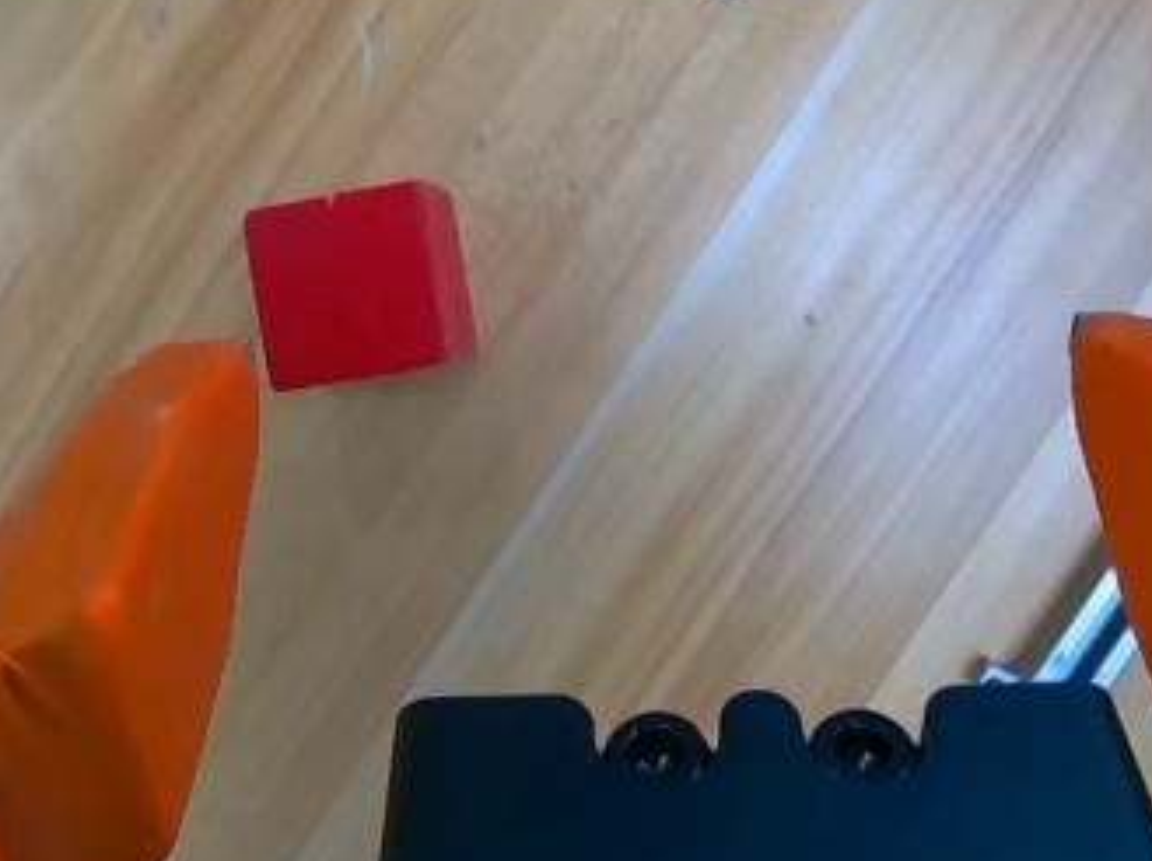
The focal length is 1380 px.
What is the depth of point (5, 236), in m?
0.341
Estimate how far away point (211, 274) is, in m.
0.338
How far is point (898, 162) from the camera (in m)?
0.326
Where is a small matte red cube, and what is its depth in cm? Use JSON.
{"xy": [355, 271], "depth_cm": 29.6}
